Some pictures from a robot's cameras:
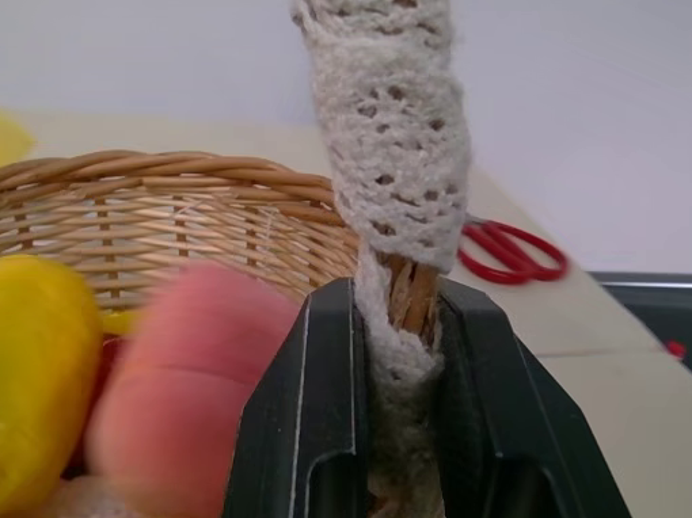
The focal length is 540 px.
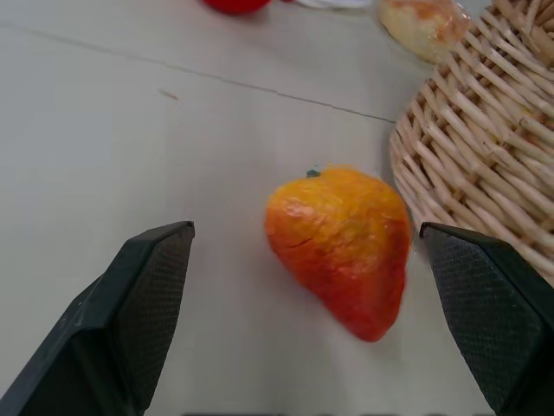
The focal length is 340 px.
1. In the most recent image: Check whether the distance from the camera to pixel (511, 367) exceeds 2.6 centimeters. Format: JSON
{"answer": true}
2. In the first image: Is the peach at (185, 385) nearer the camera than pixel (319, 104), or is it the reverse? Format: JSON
{"answer": "pixel (319, 104)"}
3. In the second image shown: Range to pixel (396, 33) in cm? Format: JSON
{"answer_cm": 32.6}
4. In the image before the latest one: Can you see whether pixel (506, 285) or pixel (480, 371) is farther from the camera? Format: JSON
{"answer": "pixel (506, 285)"}
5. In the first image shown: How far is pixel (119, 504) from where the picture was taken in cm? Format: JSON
{"answer_cm": 14.5}
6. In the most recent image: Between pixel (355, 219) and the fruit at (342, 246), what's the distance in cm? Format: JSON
{"answer_cm": 1.1}
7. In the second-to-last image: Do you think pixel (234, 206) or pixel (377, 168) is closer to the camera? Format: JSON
{"answer": "pixel (377, 168)"}
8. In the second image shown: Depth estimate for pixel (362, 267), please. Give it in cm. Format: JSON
{"answer_cm": 12.8}
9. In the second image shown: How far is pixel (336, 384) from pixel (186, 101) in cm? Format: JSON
{"answer_cm": 16.2}
